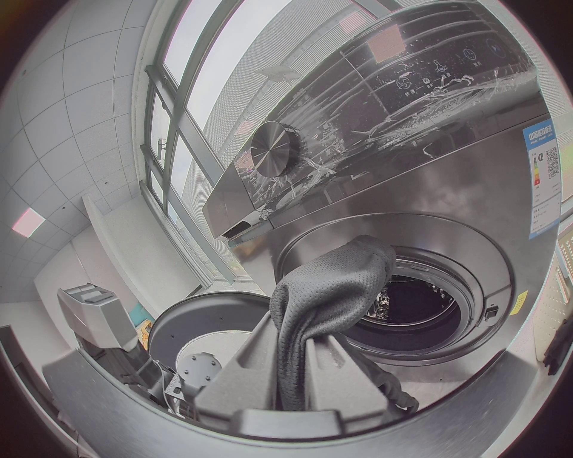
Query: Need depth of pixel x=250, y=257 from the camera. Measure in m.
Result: 0.341 m from the camera.
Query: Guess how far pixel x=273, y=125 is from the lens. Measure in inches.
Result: It's about 5.6 in away.
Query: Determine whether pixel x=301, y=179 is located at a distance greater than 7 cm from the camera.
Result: Yes
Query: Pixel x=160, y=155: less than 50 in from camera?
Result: No
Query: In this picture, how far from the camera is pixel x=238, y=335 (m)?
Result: It's 0.297 m away.
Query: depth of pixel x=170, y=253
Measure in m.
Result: Its depth is about 3.010 m.
